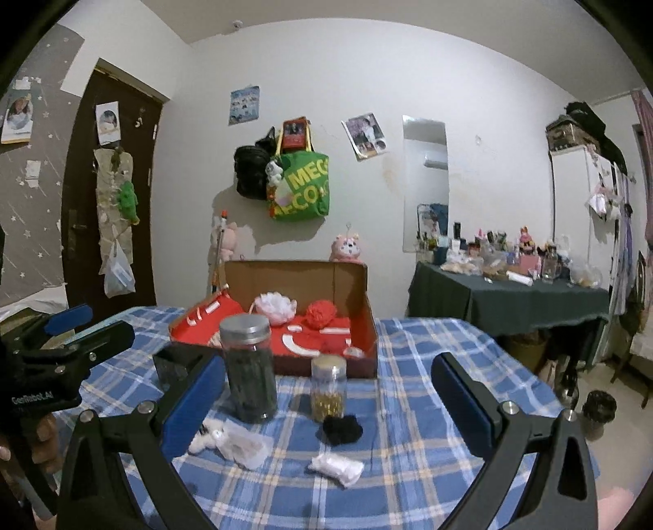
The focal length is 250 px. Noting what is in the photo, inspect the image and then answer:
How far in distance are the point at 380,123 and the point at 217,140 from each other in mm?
1045

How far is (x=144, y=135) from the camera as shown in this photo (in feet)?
3.871

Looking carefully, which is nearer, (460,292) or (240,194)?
(460,292)

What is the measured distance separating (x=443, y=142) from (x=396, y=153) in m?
0.344

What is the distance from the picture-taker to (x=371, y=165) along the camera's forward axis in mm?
1346

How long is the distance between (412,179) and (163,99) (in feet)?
6.299

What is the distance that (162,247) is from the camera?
1.500 metres

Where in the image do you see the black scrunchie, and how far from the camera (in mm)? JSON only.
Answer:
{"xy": [341, 429], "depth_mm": 233}

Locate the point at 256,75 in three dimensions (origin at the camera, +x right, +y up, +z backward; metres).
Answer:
(-0.480, 1.419, -1.217)

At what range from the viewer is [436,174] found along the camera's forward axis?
133.6 centimetres

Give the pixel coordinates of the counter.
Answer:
(428, 366)

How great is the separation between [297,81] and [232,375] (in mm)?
1721

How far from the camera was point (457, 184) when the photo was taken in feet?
4.403

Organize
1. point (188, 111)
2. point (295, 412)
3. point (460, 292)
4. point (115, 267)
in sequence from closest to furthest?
1. point (295, 412)
2. point (460, 292)
3. point (115, 267)
4. point (188, 111)

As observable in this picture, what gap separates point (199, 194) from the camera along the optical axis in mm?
1414

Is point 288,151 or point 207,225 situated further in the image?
point 207,225

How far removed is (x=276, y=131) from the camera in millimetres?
1314

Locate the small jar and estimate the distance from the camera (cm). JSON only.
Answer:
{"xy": [329, 387], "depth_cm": 26.4}

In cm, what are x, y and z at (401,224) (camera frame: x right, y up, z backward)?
(44.0, 34.9, -141.5)

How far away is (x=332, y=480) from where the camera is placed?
0.183m
